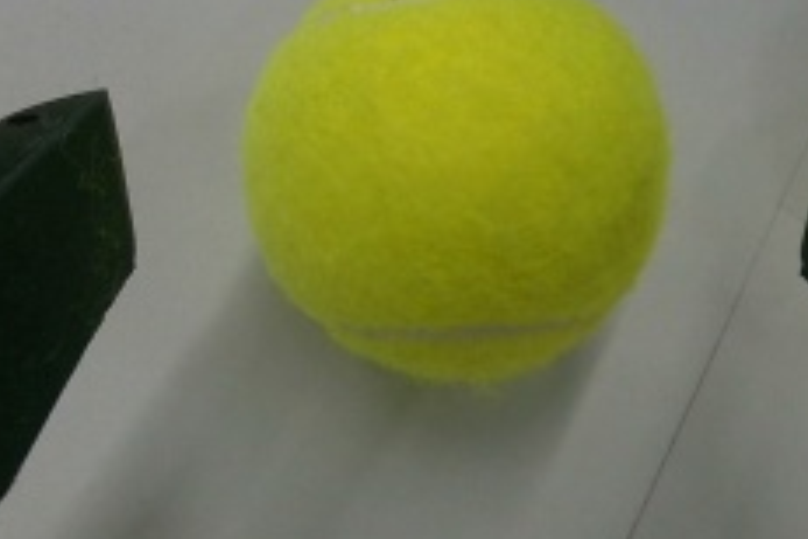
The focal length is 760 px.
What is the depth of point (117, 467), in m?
0.13
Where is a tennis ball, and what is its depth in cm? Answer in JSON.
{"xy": [459, 124], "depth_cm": 9.1}
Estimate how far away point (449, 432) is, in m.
0.14
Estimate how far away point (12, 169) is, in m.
0.07
